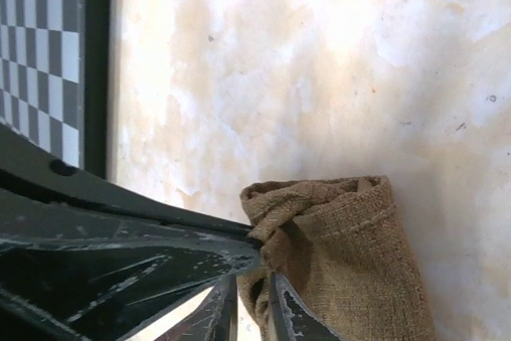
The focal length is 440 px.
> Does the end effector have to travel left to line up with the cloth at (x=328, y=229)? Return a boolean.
false
